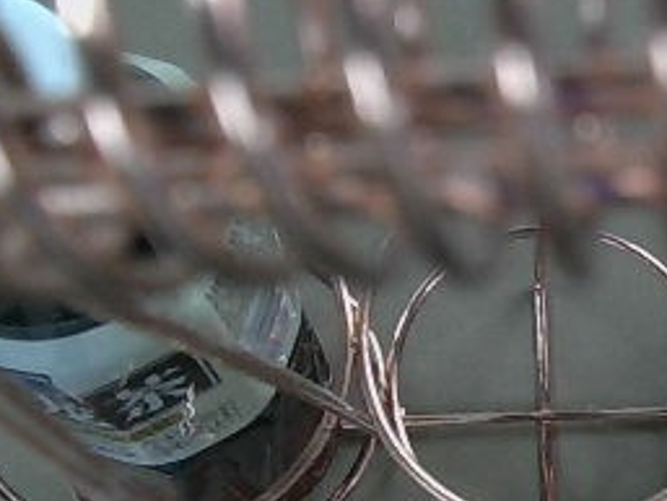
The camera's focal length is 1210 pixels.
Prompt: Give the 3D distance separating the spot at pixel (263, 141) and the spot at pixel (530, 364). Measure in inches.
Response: ~10.0 in

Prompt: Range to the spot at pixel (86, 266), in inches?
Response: ~6.0 in

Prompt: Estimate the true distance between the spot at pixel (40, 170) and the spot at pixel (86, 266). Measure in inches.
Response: ~0.6 in

